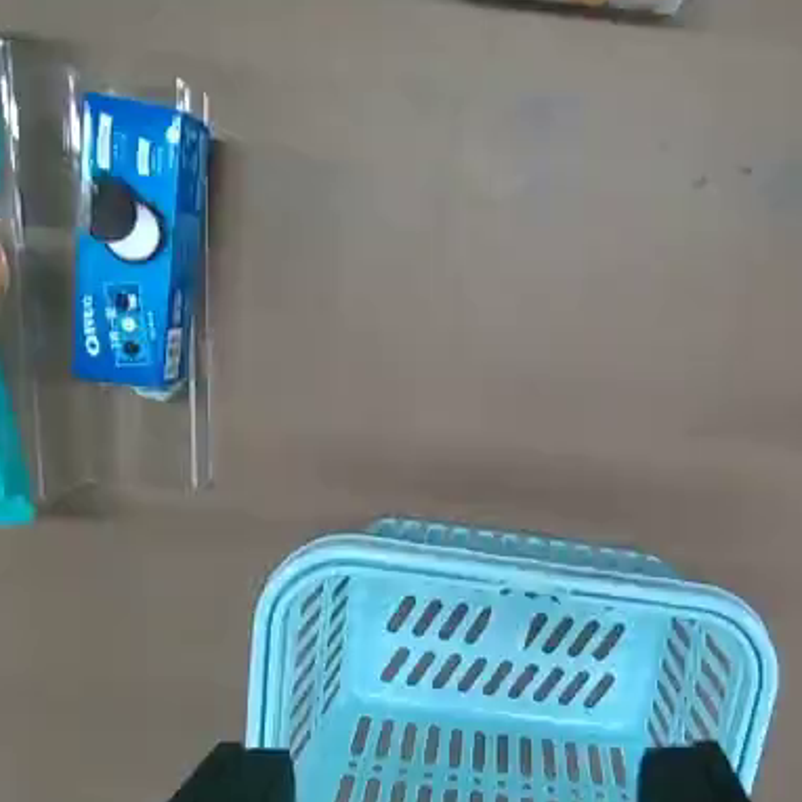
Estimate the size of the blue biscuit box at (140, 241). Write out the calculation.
Real size ≈ 17.4 cm
Edge pixels: (133, 384), (147, 103)
Apparent size = √((147 - 133)² + (384 - 103)²) = 281 px
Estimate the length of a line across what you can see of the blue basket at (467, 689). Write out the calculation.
Real size ≈ 31.9 cm
Edge pixels: (251, 687), (760, 743)
Apparent size = √((760 - 251)² + (743 - 687)²) = 512 px
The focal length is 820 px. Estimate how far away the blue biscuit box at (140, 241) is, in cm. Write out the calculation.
Depth = focal length × real size / apparent size = 820 × 17.4 / 281 = 50.8 cm
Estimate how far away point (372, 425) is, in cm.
63.1
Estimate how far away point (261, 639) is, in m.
0.48
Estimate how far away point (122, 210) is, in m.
0.51
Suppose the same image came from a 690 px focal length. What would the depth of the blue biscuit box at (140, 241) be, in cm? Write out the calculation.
Depth = focal length × real size / apparent size = 690 × 17.4 / 281 = 42.7 cm
